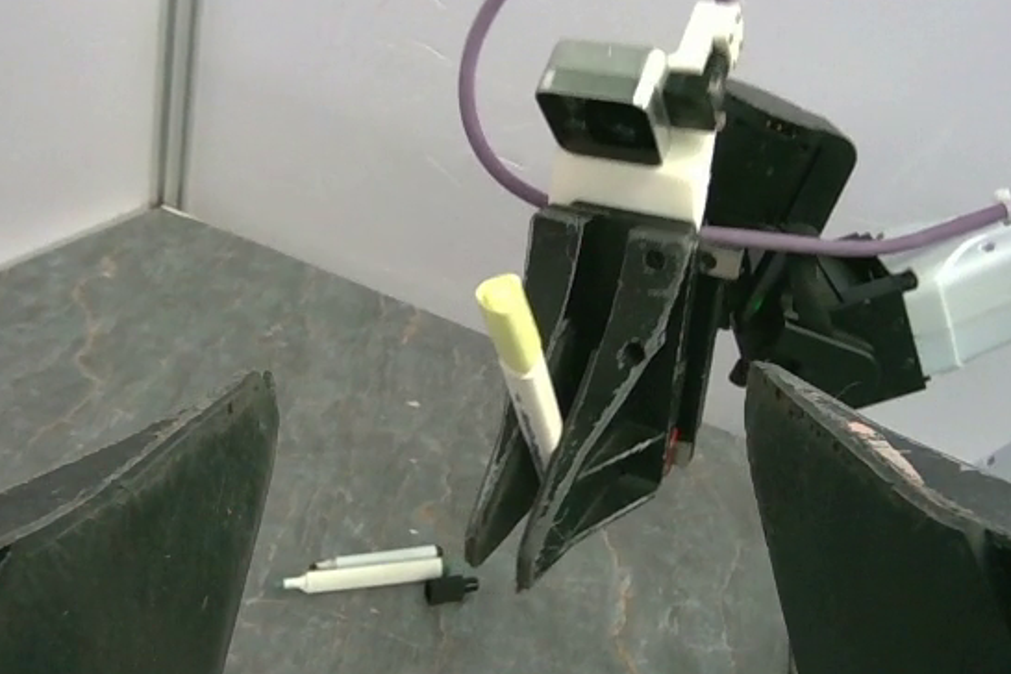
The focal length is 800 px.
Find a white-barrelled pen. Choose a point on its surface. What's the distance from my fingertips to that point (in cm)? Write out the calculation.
Where the fingertips would meet: at (509, 386), depth ≈ 14.9 cm
White-barrelled pen: at (406, 571), depth ≈ 50.7 cm
Forward = object depth − fingertip depth = 50.7 − 14.9 = 35.8 cm
Right of the fingertips ≈ -7.0 cm
Down from the fingertips ≈ 16.2 cm
Distance = √(forward² + right² + down²) = √(35.8² + (-7.0)² + 16.2²) = 39.9 cm
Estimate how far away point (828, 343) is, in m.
0.35
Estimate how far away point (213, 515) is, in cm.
11.6
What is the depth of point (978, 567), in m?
0.07
